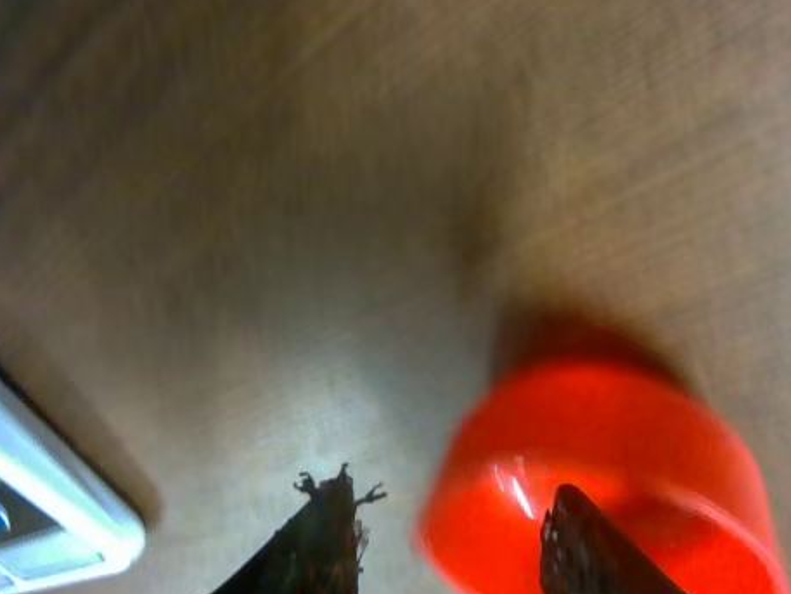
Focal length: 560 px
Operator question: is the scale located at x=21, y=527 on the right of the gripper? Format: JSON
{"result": false}
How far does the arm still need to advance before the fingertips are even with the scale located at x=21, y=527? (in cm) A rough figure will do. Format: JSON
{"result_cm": 6}
